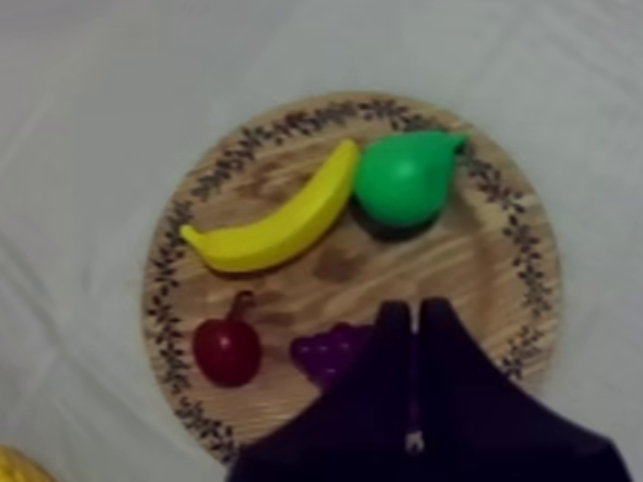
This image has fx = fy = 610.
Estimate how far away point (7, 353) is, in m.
0.46
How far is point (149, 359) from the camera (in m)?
0.43
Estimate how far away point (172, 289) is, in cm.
45.8
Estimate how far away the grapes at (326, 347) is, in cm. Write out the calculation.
Physical size ≈ 4.6 cm
Opposite edges: (303, 371), (349, 324)
Size in the image = √((349 - 303)² + (371 - 324)²) = 66 px
Depth = focal length × physical size / size in the image = 610 × 4.6 / 66 = 42.5 cm
